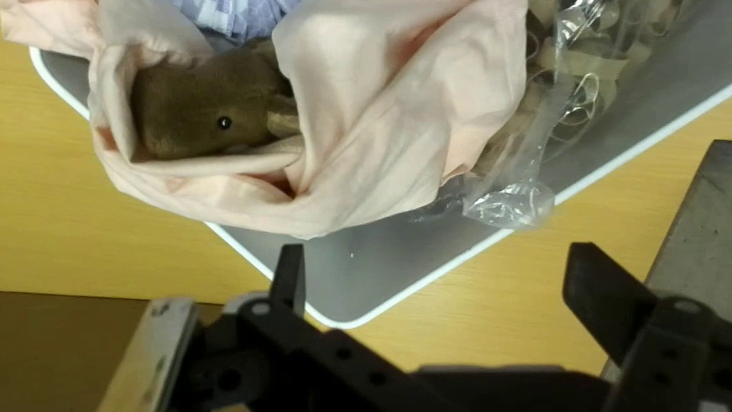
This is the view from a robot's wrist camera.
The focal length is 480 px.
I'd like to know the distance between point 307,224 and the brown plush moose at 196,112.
From point 307,224 to the brown plush moose at 196,112 it is 0.074 m.
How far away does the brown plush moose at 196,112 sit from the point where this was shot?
The brown plush moose at 196,112 is at a depth of 0.225 m.
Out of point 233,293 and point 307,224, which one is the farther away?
Looking at point 233,293 and point 307,224, the one further back is point 233,293.
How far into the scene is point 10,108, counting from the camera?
From the viewpoint of this photo, point 10,108 is 0.478 m away.
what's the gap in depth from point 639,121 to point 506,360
Point 506,360 sits deeper in the scene than point 639,121, by 0.299 m.
